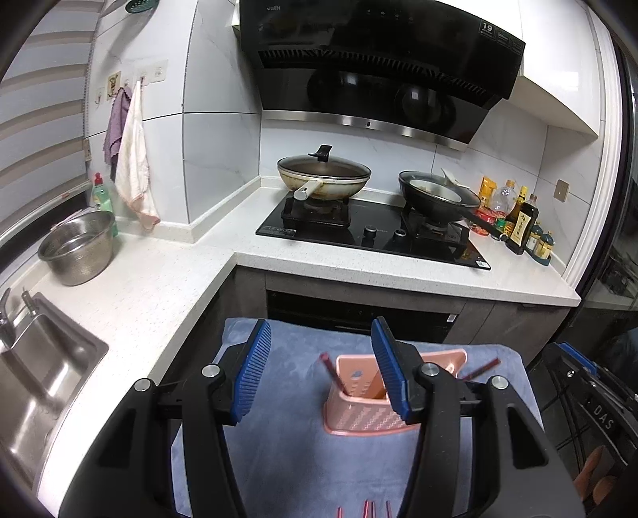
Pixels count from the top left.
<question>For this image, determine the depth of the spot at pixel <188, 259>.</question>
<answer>Roughly 56 cm.</answer>
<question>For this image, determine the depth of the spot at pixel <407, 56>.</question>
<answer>Roughly 51 cm.</answer>
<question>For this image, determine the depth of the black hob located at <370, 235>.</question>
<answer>Roughly 71 cm.</answer>
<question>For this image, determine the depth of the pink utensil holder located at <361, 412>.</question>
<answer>Roughly 25 cm.</answer>
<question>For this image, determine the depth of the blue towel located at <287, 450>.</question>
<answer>Roughly 28 cm.</answer>
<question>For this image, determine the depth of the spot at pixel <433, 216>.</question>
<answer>Roughly 76 cm.</answer>
